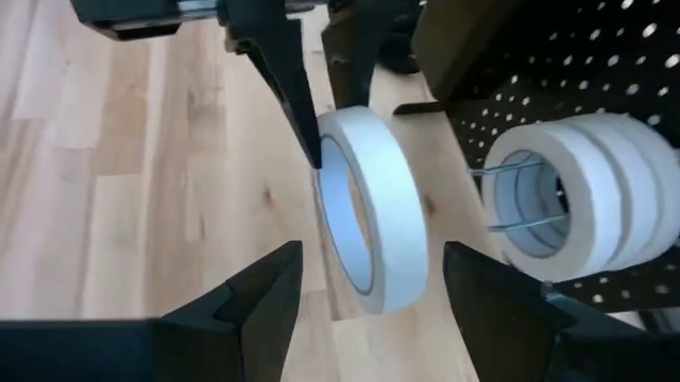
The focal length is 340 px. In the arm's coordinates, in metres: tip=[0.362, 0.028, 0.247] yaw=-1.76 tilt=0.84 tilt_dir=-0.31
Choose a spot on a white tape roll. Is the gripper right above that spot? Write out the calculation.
White tape roll: pixel (386, 270)
Spot straight below the gripper: (316, 329)
Error right in the image ~ 0.009 m
Error up in the image ~ 0.000 m
Image right, in the arm's axes = (cos(yaw), sin(yaw)) = (cos(-1.76), sin(-1.76)) = (-0.188, -0.982)
Image up, in the arm's axes = (-sin(yaw), cos(yaw)) = (0.982, -0.188)
Move = error right * image right + error up * image up = 0.009 * (-0.188, -0.982) + 0.000 * (0.982, -0.188) = (-0.002, -0.009) m
Target = tip + move = (0.362, 0.028) + (-0.002, -0.009) = (0.360, 0.019) m
Length of the move = sqrt((-0.002)**2 + (-0.009)**2) = 0.009 m
Lined up (within 0.02 m)? 0.009 < 0.02, so yes
